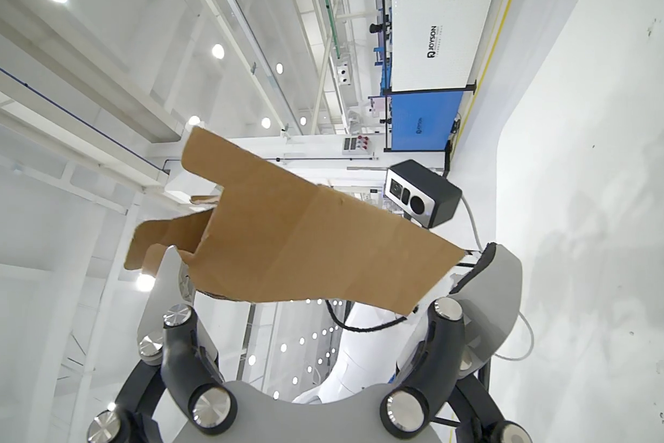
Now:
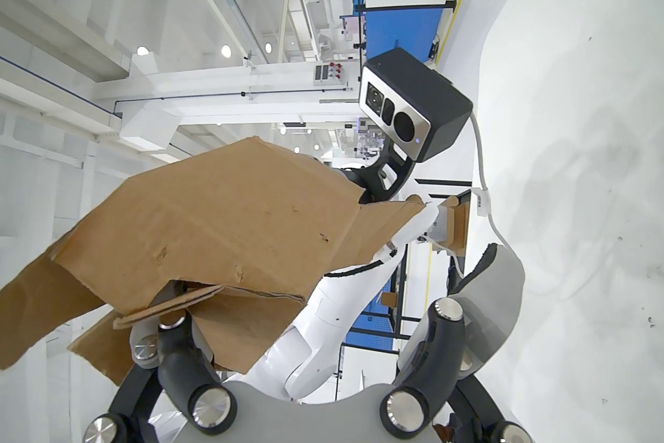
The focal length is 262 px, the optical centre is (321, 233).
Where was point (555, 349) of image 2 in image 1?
[571, 433]
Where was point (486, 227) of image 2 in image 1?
hidden
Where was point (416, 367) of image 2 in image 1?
on the gripper
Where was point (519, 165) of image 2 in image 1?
[530, 244]
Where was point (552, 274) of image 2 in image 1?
[565, 354]
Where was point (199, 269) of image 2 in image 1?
moved
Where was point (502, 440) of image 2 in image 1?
on the gripper
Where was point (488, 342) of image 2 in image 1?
on the gripper
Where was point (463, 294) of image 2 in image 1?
on the gripper
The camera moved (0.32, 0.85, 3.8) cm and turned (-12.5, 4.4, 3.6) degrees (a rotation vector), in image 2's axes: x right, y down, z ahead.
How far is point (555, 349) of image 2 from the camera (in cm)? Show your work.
Match in image 1: (571, 433)
Lens distortion: too large to triangulate
Depth ≈ 24.0 cm
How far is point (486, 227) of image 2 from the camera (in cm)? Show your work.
Match in image 1: hidden, so can't triangulate
Depth ≈ 41.6 cm
